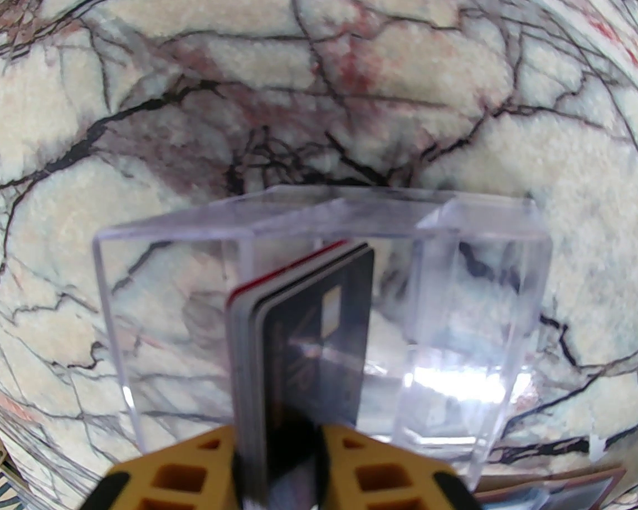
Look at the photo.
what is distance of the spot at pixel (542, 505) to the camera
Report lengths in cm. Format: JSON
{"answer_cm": 13.2}
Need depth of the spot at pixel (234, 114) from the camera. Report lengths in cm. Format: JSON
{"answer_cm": 11.9}
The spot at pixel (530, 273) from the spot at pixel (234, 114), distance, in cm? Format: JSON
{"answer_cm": 11.8}
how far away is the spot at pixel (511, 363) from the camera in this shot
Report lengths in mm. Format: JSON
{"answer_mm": 127}
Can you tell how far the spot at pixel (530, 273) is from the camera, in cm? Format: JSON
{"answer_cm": 11.7}
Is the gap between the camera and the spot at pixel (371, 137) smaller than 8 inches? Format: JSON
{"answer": true}
